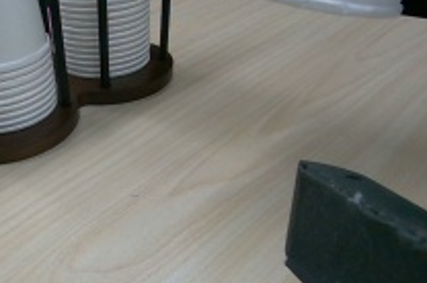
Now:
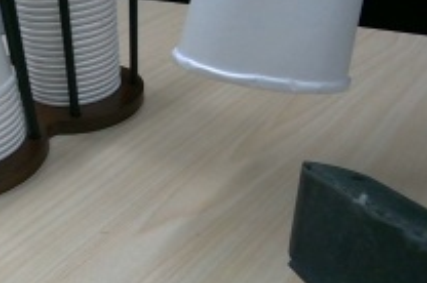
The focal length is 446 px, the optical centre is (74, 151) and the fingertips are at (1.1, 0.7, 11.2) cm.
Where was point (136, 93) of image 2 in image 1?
[165, 68]
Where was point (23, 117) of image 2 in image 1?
[55, 85]
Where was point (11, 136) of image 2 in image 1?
[44, 101]
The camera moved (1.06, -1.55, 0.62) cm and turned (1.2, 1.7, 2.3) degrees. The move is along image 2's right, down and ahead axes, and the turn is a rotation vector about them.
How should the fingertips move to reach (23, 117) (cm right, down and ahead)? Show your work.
Same point in image 1: (55, 85)
Lens distortion: small
Corrected for the turn = (55, 85) rotated by (-1.2, -1.7, -2.3) degrees = (39, 95)
Parallax in y = 95 - 117 = -22 px
Pixels from centre = 95 - 151 = -56 px
Depth = (focal length * move down - pixels from centre * move ahead) / parallax = (446 * (-1.55) - (-56) * 0.62) / (-22) = (-691.3 - (-34.72)) / (-22) = -656.58 / (-22) = 29.8 cm
Right of the camera = (x - centre x) * depth / focal length = (23 - 74) * 29.8 / 446 = -3.4 cm
Down from the camera = (y - centre y) * depth / focal length = (117 - 151) * 29.8 / 446 = -2.3 cm
Offset = (right, down, depth) - fingertips = (-3.4, -2.3, 29.8) - (1.1, 0.7, 11.2) = (-4.5, -3.0, 18.6) cm
Between the fingers? no
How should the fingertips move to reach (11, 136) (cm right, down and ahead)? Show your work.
Same point in image 1: (44, 101)
Lens distortion: small
Corrected for the turn = (44, 101) rotated by (-1.2, -1.7, -2.3) degrees = (29, 112)
Parallax in y = 112 - 136 = -24 px
Pixels from centre = 112 - 151 = -39 px
Depth = (focal length * move down - pixels from centre * move ahead) / parallax = (446 * (-1.55) - (-39) * 0.62) / (-24) = (-691.3 - (-24.18)) / (-24) = -667.12 / (-24) = 27.8 cm
Right of the camera = (x - centre x) * depth / focal length = (11 - 74) * 27.8 / 446 = -3.9 cm
Down from the camera = (y - centre y) * depth / focal length = (136 - 151) * 27.8 / 446 = -0.9 cm
Offset = (right, down, depth) - fingertips = (-3.9, -0.9, 27.8) - (1.1, 0.7, 11.2) = (-5.0, -1.6, 16.6) cm
Between the fingers? no
